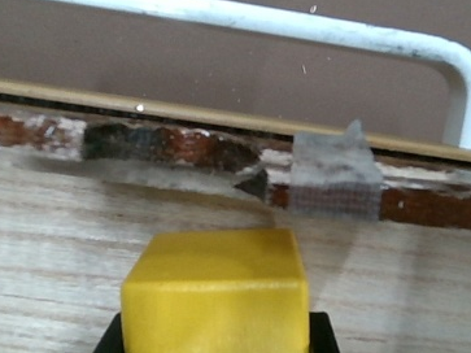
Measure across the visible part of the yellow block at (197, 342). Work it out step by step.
Real size ~ 4.9 cm
Opposite edges: (124, 344), (309, 339)
Apparent size = sqrt((309 - 124)**2 + (344 - 339)**2) = 185 px
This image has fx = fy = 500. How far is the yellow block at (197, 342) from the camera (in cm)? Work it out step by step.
Depth = focal length * real size / apparent size = 500 * 4.9 / 185 = 13.2 cm
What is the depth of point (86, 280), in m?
0.178
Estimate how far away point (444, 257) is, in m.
0.184
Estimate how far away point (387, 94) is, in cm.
28.6
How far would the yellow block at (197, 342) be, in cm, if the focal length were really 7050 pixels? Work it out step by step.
Depth = focal length * real size / apparent size = 7050 * 4.9 / 185 = 186.7 cm
